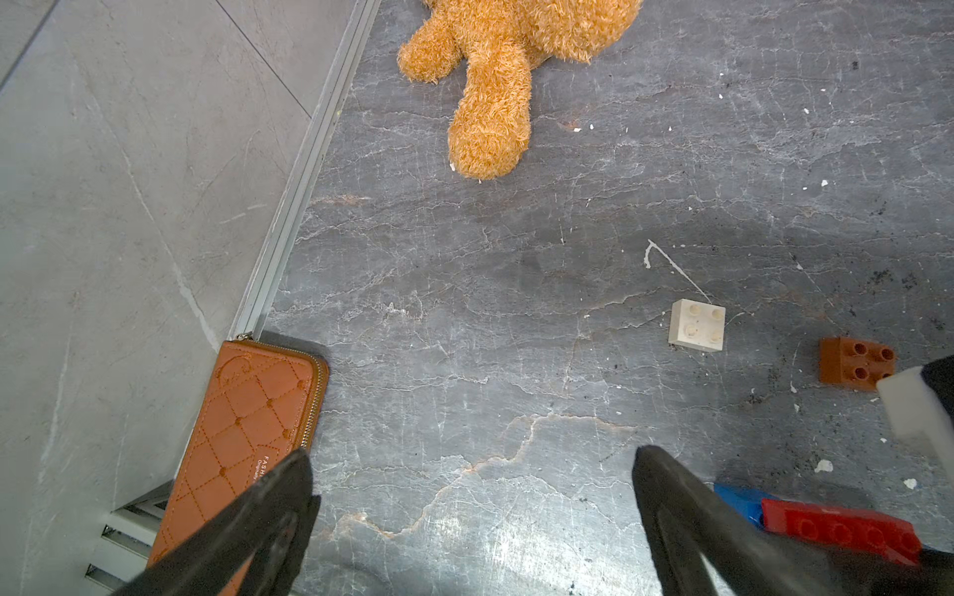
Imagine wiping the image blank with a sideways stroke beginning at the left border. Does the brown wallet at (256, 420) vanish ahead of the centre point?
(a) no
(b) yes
b
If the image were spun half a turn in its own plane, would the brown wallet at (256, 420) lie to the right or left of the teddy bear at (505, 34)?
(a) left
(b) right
b
